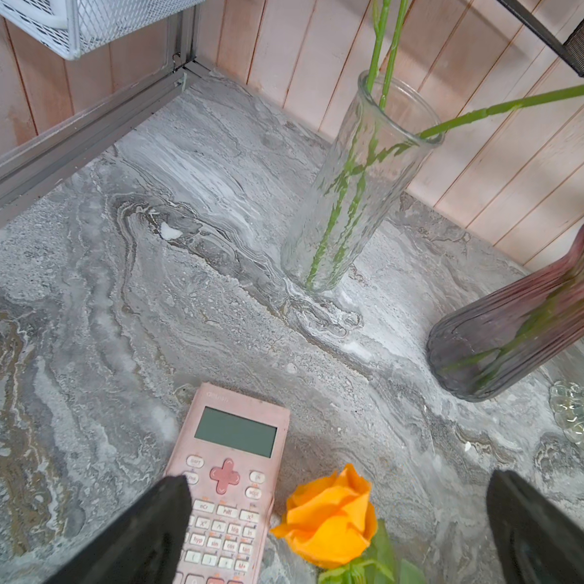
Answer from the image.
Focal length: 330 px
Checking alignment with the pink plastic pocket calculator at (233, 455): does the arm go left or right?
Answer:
left
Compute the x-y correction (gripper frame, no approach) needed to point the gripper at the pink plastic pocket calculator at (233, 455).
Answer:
7.9 cm left, then 12.1 cm down
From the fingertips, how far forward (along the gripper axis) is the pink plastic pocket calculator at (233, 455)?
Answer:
about 10.7 cm
